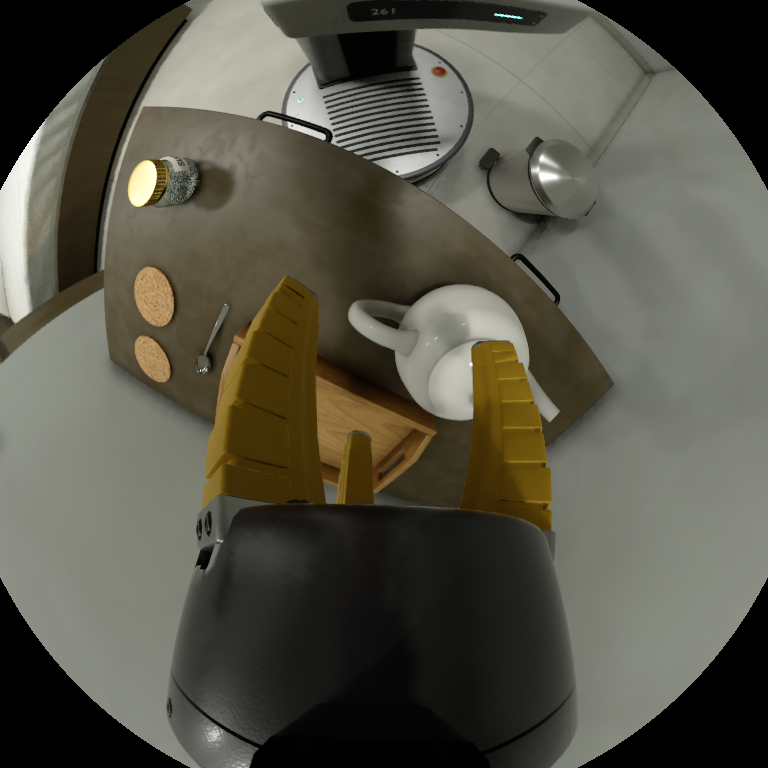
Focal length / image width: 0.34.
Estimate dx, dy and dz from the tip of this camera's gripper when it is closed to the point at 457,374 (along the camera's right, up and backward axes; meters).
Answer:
(0.059, 0.002, -0.065)

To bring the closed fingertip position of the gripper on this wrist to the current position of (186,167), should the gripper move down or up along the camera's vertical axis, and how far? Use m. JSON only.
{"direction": "up", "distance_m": 0.233}

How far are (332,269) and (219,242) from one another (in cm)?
15.3

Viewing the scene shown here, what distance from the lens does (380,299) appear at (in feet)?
0.959

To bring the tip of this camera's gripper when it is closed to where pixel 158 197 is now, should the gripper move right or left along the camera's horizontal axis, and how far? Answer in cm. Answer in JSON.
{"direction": "left", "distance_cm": 23.7}

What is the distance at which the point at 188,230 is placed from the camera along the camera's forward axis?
0.733 ft

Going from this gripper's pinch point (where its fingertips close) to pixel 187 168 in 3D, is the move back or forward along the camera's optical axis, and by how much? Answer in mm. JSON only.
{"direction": "forward", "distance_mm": 19}

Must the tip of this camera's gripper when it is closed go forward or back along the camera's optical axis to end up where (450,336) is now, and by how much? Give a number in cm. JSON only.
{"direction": "forward", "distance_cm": 6.4}

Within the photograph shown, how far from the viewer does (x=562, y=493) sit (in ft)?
1.308

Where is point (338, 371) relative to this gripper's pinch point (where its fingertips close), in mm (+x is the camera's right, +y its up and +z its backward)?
(-59, 11, -200)

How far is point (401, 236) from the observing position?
0.247 m

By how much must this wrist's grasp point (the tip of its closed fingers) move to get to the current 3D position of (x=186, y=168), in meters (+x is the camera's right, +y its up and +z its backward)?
(-0.217, 0.232, -0.017)

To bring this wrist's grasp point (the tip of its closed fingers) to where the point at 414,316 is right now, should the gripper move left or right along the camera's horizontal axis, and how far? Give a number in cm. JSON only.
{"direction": "right", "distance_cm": 2.8}

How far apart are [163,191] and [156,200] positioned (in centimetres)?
1.2

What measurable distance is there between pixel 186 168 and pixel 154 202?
2.04 inches

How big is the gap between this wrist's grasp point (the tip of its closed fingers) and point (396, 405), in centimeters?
22.1

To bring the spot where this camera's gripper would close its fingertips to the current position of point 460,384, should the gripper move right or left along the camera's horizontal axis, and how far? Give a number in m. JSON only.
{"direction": "right", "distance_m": 0.063}

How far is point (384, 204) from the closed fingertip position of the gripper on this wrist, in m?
0.203

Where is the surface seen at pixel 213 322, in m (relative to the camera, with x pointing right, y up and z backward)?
(-0.241, 0.087, -0.305)

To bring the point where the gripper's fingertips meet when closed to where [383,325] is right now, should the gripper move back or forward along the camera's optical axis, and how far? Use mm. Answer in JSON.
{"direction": "forward", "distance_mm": 72}
